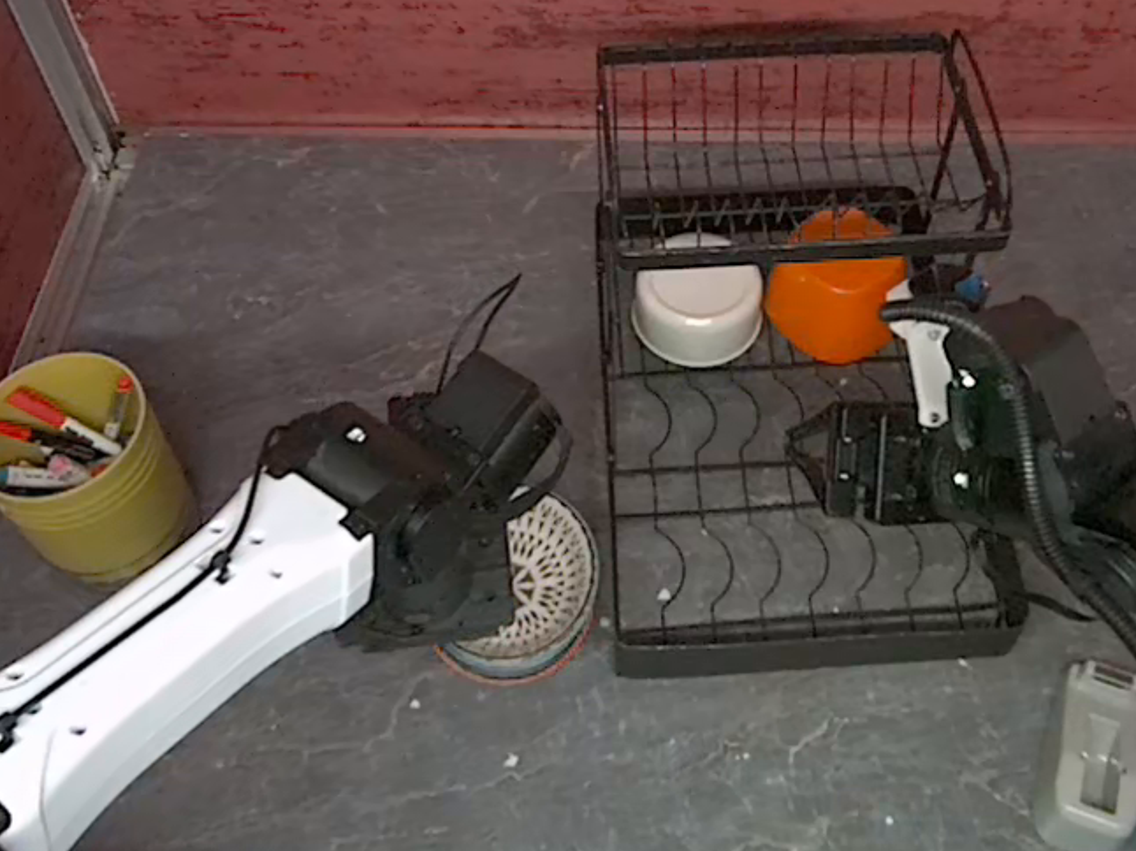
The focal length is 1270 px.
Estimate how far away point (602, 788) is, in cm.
85.2
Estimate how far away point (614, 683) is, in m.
0.894
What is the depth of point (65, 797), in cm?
44.2
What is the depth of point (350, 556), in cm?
53.9
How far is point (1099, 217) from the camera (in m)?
1.189
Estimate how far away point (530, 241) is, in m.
1.163
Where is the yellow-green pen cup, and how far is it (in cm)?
(67, 447), 90.4 cm
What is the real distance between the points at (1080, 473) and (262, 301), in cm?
74.4
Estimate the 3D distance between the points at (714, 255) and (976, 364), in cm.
24.9
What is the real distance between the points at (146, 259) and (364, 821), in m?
0.551
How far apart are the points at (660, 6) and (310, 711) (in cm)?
64.9
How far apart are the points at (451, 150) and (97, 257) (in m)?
0.335
